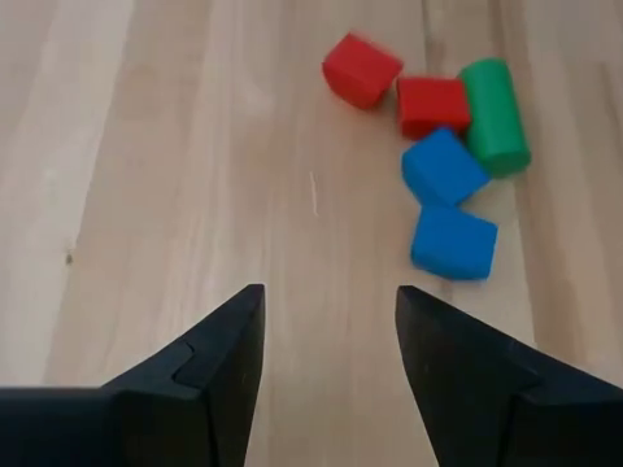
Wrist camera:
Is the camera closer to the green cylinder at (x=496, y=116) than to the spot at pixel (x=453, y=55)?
yep
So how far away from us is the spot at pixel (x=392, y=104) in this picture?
256 millimeters.
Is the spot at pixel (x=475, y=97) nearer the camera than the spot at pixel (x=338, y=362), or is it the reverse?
Should be the spot at pixel (x=338, y=362).
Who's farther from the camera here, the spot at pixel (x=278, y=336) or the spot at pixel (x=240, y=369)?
Farther: the spot at pixel (x=278, y=336)
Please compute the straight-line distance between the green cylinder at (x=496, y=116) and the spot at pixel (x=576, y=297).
105 millimeters
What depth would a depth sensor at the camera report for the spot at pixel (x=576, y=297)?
That's 226 millimeters.
